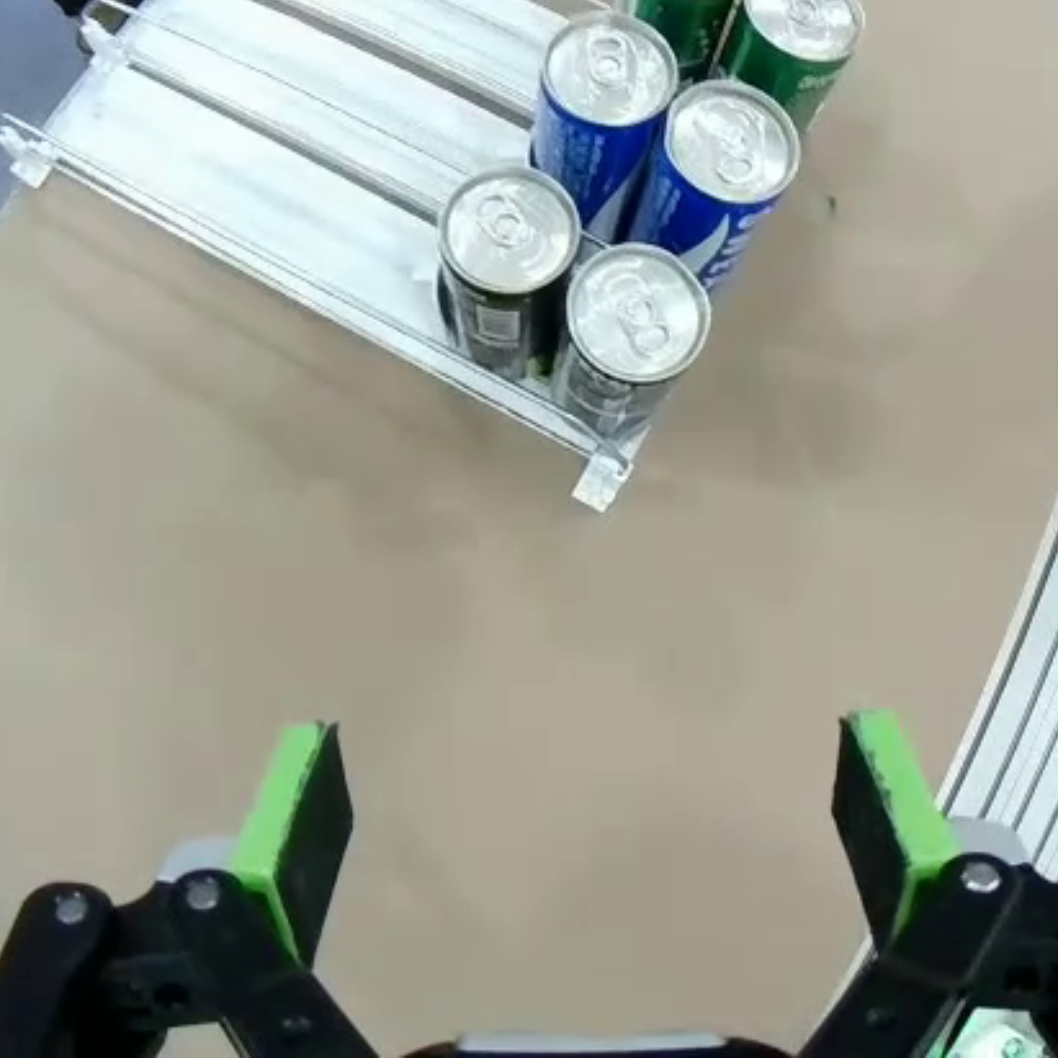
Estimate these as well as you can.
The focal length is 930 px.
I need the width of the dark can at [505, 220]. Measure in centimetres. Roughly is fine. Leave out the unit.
5
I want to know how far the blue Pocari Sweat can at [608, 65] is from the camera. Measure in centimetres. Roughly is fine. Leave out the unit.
33
